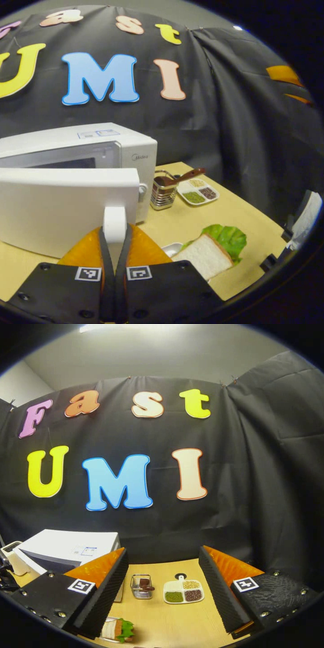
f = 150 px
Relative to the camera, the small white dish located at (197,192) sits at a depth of 55.2 cm.
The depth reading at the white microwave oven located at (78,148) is 21.6 cm.
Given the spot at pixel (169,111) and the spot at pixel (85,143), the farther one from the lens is the spot at pixel (169,111).
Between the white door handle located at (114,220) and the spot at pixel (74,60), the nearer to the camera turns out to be the white door handle located at (114,220).
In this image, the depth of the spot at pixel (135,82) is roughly 58.7 cm.
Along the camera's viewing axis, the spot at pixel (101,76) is 48.4 cm out.
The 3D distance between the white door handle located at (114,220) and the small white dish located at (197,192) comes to 48.0 cm.
